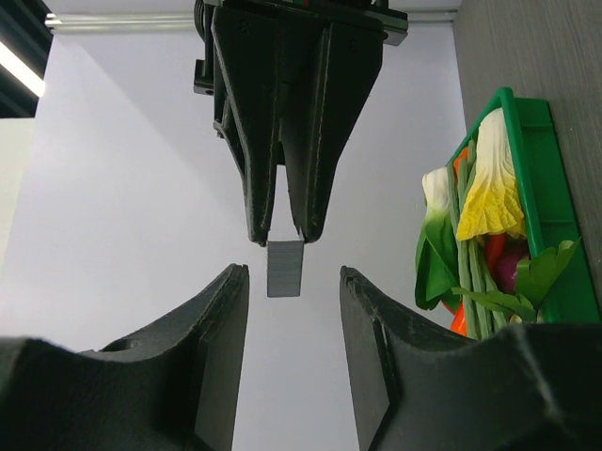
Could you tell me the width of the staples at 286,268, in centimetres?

1.2

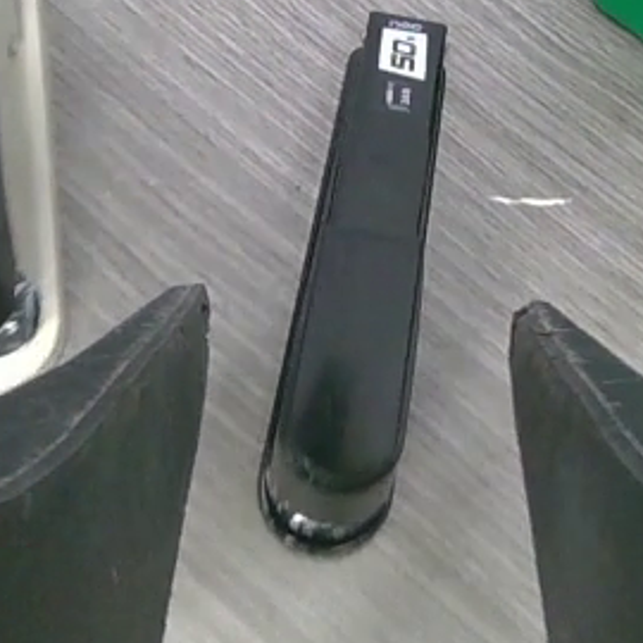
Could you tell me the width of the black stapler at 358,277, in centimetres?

2.8

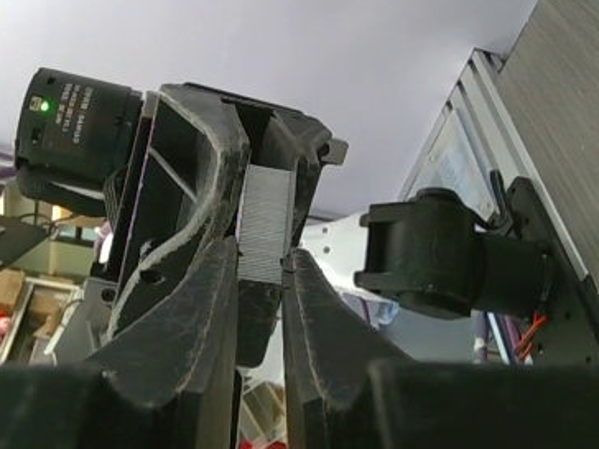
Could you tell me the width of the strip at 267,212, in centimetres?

1.2

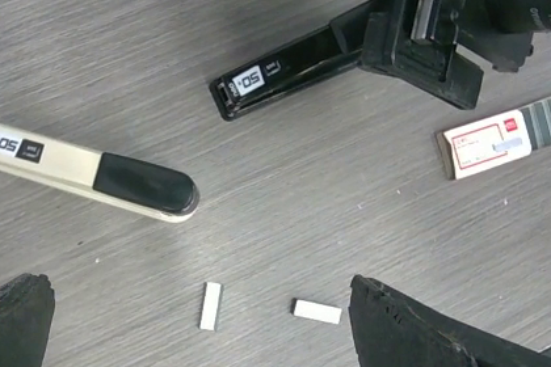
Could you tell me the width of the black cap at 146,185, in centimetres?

2.6

